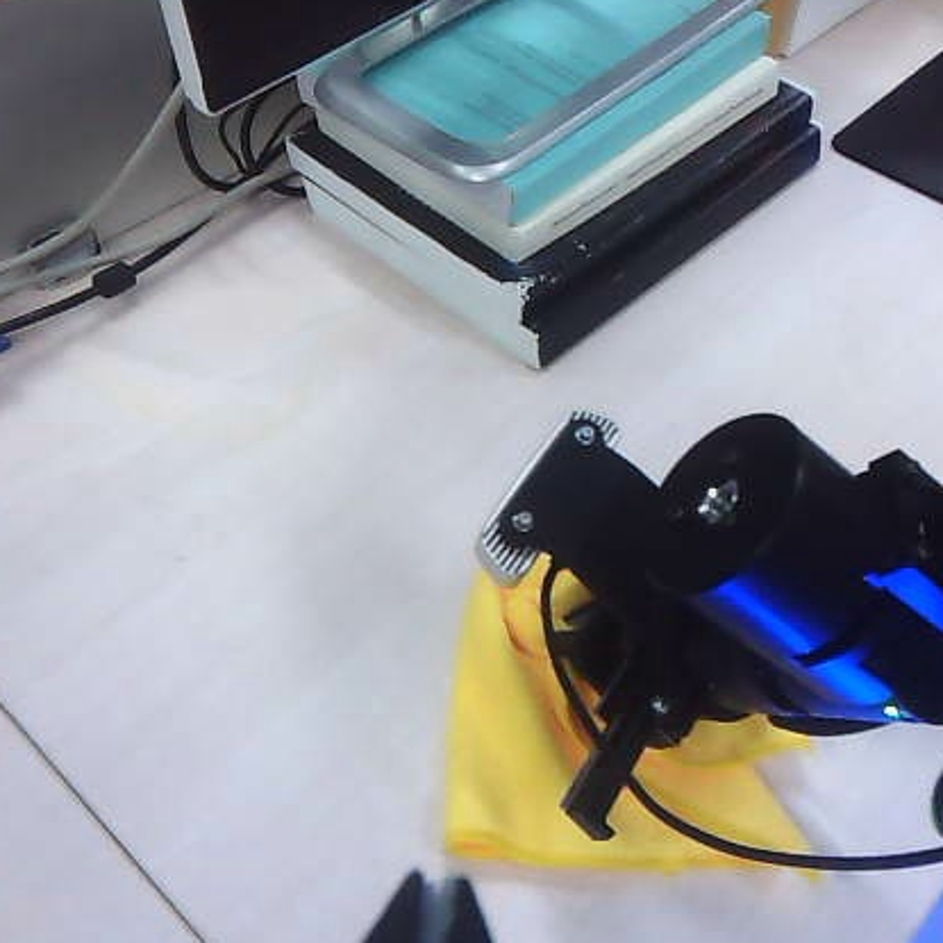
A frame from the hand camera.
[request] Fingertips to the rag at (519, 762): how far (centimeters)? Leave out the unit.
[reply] 36.5
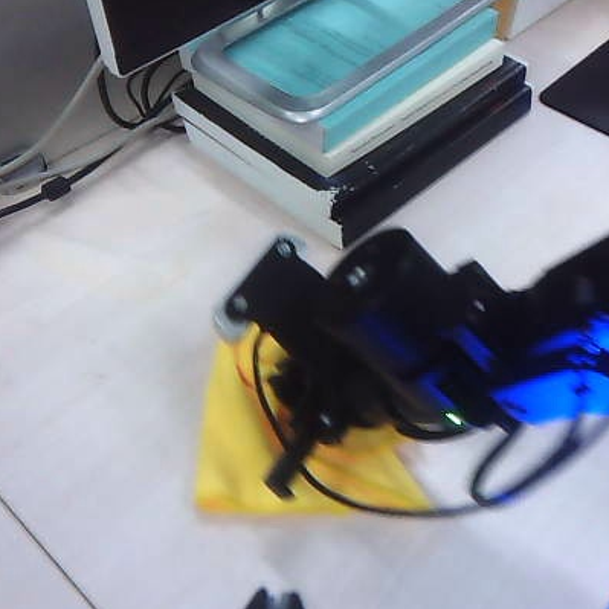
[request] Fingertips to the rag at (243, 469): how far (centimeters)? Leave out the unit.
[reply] 37.3
